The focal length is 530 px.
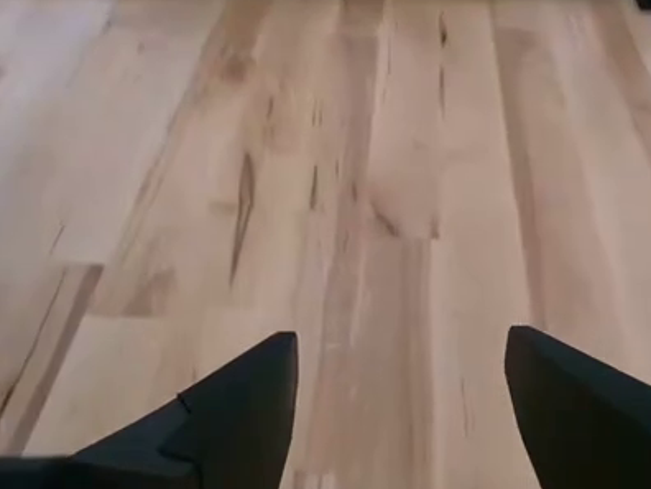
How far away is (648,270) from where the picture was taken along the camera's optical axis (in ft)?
0.88

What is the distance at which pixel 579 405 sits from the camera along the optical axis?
0.247 ft

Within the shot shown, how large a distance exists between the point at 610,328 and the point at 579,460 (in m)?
0.20

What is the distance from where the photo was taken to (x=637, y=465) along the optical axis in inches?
2.44

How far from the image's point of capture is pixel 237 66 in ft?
1.33

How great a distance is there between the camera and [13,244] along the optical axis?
305 millimetres

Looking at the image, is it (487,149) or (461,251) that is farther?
(487,149)

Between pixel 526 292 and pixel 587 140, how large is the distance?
0.13 meters

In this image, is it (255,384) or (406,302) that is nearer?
(255,384)

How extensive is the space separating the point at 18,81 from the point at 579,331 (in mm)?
413

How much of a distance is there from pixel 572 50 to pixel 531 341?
1.236 ft

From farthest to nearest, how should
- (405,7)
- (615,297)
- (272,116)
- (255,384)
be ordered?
(405,7)
(272,116)
(615,297)
(255,384)

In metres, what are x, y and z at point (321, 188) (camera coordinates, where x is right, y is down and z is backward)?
(-0.002, -0.033, -0.319)

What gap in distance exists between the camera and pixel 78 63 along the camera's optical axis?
0.42 metres

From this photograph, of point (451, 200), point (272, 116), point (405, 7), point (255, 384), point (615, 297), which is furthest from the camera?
point (405, 7)

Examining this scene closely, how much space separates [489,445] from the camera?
0.22m

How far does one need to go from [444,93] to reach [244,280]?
7.84 inches

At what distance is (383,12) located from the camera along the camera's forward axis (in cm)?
44.5

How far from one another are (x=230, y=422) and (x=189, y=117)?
1.078 feet

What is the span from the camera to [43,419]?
239 mm

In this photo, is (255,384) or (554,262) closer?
(255,384)

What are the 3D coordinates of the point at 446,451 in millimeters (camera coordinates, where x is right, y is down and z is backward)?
(51, 87, -217)

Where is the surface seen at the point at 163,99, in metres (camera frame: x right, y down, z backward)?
(-0.113, -0.101, -0.383)
